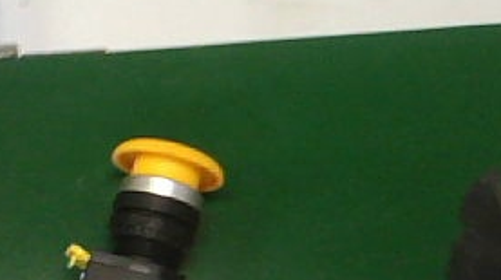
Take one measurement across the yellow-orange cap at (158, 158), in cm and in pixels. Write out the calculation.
Actual span ≈ 3.7 cm
Edge pixels: (117, 149), (223, 174)
Span in the image = √((223 - 117)² + (174 - 149)²) = 109 px
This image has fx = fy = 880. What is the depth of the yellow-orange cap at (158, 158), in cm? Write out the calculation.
Depth = focal length · actual span / span in the image = 880 · 3.7 / 109 = 29.9 cm
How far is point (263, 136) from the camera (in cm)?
32.5
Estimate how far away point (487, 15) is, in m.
0.439
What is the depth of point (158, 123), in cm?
32.3
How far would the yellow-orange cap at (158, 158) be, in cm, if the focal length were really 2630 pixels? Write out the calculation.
Depth = focal length · actual span / span in the image = 2630 · 3.7 / 109 = 89.3 cm
